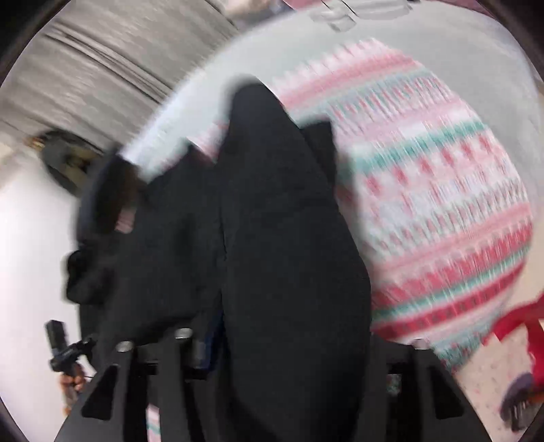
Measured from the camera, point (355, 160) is 20 cm away.
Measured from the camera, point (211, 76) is 68 cm away.
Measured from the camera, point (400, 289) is 14 cm away.
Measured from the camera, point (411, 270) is 14 cm away.
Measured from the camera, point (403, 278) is 14 cm away.
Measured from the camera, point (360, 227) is 17 cm away.
